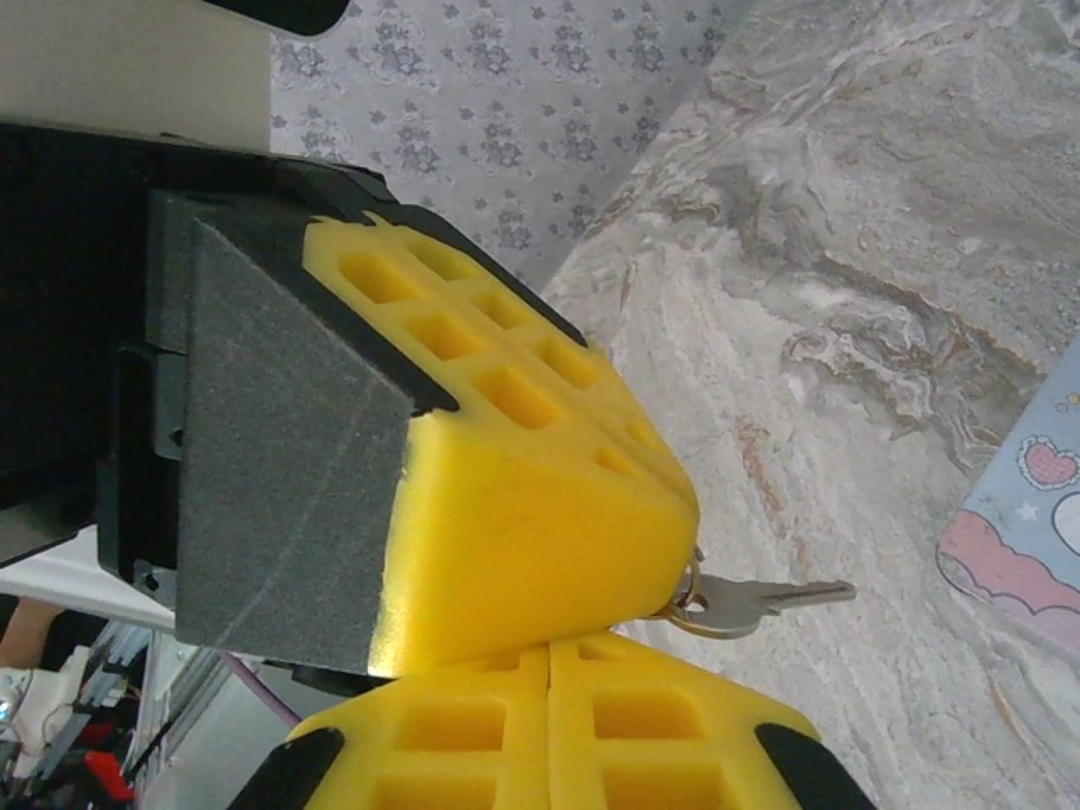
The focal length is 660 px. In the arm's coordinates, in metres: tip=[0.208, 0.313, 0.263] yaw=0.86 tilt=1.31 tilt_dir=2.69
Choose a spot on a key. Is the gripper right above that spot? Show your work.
Key: pixel (714, 608)
Spot straight below the gripper: (549, 655)
Offset right in the picture ≈ 0.021 m
Offset up in the picture ≈ 0.003 m
Picture right, in the arm's axes = (cos(yaw), sin(yaw)) = (cos(0.86), sin(0.86)) = (0.652, 0.758)
Picture up, in the arm's axes = (-sin(yaw), cos(yaw)) = (-0.758, 0.652)
Move = offset right × picture right + offset up × picture up = 0.021 × (0.652, 0.758) + 0.003 × (-0.758, 0.652) = (0.011, 0.018) m
Target = tip + move = (0.208, 0.313) + (0.011, 0.018) = (0.219, 0.331) m
Length of the move = √(0.011² + 0.018²) = 0.021 m
Lined up (within 0.02 m)? 0.021 ≥ 0.02, so no
